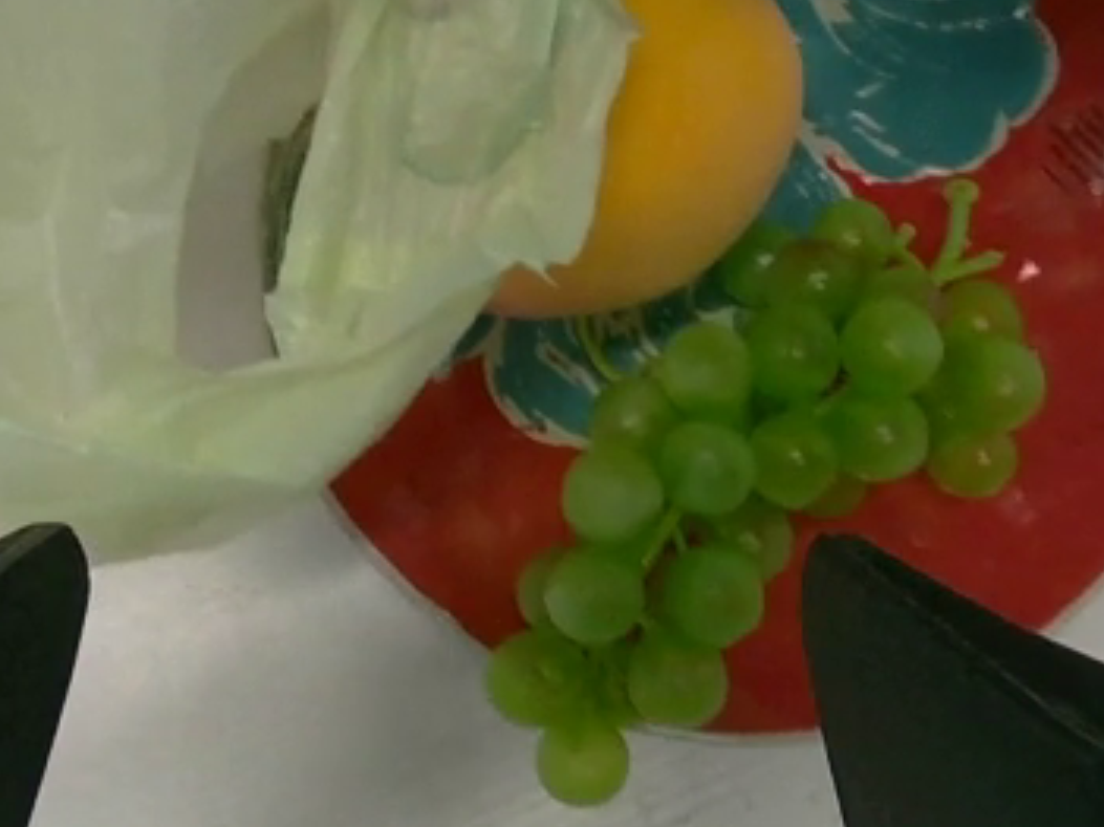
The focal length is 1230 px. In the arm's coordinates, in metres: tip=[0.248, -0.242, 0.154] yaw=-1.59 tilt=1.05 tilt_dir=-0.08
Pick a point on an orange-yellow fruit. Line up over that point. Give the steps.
Orange-yellow fruit: pixel (706, 114)
Where the gripper would land: (405, 580)
Error right in the picture ≈ 0.048 m
Error up in the picture ≈ 0.078 m
Picture right, in the arm's axes = (cos(yaw), sin(yaw)) = (cos(-1.59), sin(-1.59)) = (-0.019, -1.000)
Picture up, in the arm's axes = (-sin(yaw), cos(yaw)) = (1.000, -0.019)
Move = error right × picture right + error up × picture up = 0.048 × (-0.019, -1.000) + 0.078 × (1.000, -0.019) = (0.077, -0.049) m
Target = tip + move = (0.248, -0.242) + (0.077, -0.049) = (0.325, -0.291) m
Length of the move = √(0.077² + (-0.049)²) = 0.091 m
Lined up already (within 0.02 m)? 0.091 ≥ 0.02, so no
